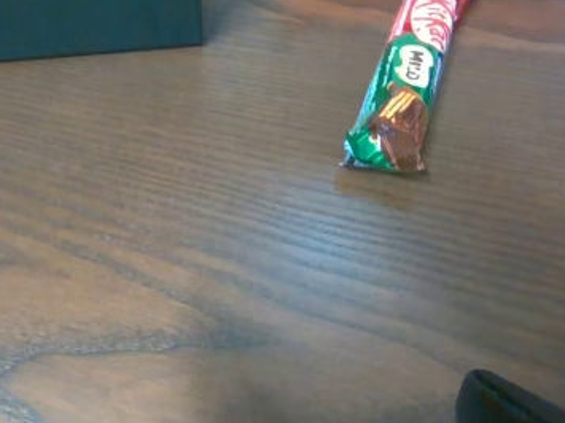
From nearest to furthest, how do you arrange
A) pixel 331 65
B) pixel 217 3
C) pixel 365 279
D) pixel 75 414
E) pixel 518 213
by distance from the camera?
pixel 75 414 → pixel 365 279 → pixel 518 213 → pixel 331 65 → pixel 217 3

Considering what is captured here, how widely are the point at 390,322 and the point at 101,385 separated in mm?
111

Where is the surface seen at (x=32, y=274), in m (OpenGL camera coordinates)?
(-0.104, -0.026, -0.201)

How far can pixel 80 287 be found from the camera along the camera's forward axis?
200mm

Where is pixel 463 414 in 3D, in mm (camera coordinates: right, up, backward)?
(33, -37, -99)

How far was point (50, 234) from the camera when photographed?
0.695ft

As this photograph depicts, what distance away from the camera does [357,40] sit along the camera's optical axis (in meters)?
0.287

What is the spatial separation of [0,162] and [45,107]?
0.039 metres

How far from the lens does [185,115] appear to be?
25.3 centimetres

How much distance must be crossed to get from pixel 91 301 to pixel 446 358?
13.6 cm

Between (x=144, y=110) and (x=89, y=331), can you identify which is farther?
(x=144, y=110)

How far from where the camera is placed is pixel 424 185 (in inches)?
9.37

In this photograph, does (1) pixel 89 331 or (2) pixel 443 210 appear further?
(2) pixel 443 210

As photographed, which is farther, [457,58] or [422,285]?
[457,58]

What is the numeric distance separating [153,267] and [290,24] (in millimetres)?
162

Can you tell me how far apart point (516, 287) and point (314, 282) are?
0.253 ft

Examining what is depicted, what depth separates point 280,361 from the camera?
7.50 inches

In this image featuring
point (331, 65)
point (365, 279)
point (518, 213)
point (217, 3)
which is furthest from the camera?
point (217, 3)

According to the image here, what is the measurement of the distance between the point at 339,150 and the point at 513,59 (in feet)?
0.356

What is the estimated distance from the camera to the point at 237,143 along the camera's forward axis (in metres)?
0.245

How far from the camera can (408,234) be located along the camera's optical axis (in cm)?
22.4

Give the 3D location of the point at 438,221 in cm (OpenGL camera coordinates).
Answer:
(6.4, -0.4, -22.8)

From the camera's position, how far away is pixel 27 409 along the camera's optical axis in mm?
173
